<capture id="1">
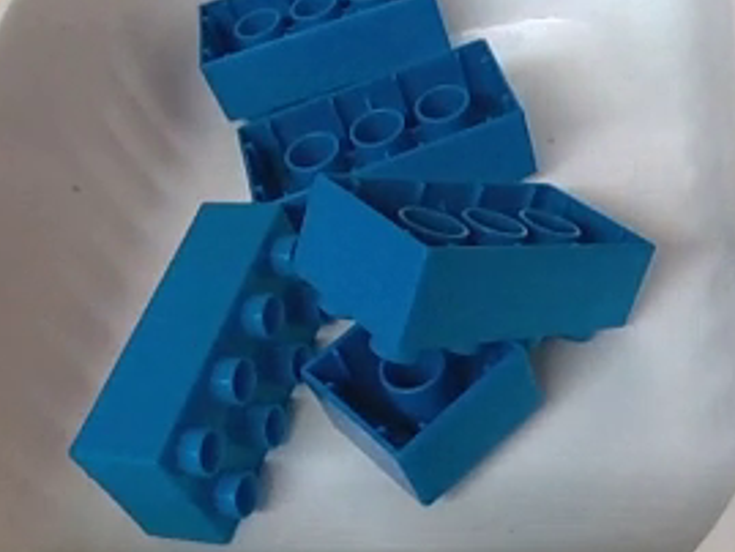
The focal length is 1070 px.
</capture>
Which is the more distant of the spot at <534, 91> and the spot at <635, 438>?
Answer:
the spot at <534, 91>
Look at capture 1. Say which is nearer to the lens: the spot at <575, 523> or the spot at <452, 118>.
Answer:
the spot at <575, 523>
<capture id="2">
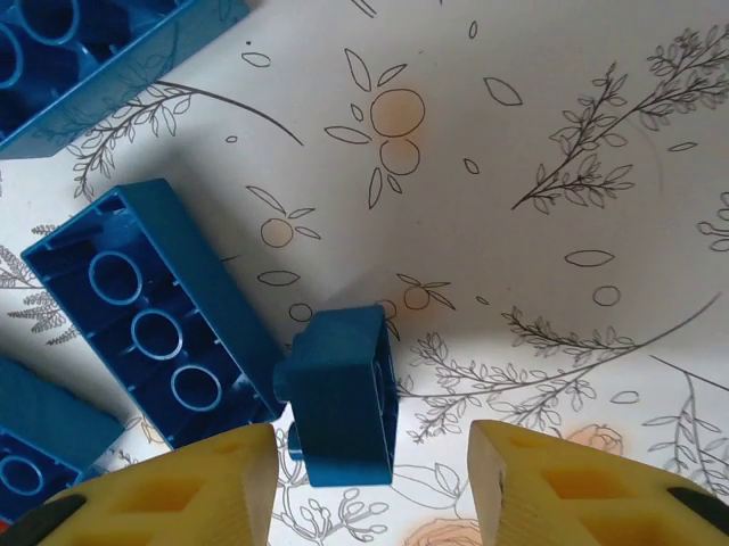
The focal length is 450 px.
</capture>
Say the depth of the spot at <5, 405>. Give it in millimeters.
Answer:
119 millimeters
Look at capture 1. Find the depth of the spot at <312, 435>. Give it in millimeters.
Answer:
226 millimeters
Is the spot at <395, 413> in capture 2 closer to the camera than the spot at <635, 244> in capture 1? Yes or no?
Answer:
yes
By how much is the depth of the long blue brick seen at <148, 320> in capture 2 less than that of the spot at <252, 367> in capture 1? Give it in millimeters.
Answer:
106 millimeters
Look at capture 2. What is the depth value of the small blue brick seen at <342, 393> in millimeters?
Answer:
92 millimeters
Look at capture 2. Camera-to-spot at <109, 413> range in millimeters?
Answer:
138 millimeters
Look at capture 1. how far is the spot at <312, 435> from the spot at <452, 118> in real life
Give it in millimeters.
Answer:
79 millimeters
